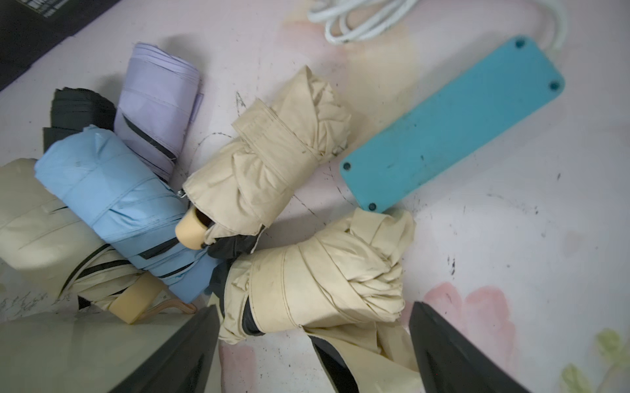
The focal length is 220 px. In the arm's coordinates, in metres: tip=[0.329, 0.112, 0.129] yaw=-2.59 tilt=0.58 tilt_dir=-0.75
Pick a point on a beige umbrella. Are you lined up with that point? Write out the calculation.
Beige umbrella: at (326, 269)
Going straight down, the gripper lands at: (328, 278)
Offset right in the picture: about 0.000 m
Offset up in the picture: about 0.005 m
Picture right, in the arm's axes = (cos(yaw), sin(yaw)) = (cos(-2.59), sin(-2.59)) = (-0.852, -0.524)
Picture up, in the arm's axes = (-sin(yaw), cos(yaw)) = (0.524, -0.852)
Move = offset right * picture right + offset up * picture up = 0.000 * (-0.852, -0.524) + 0.005 * (0.524, -0.852) = (0.003, -0.004) m
New position = tip + move = (0.329, 0.112) + (0.003, -0.004) = (0.332, 0.108) m
Length of the move = sqrt(0.003^2 + (-0.004)^2) = 0.005 m
Lined up (within 0.02 m)? 0.005 < 0.02, so yes
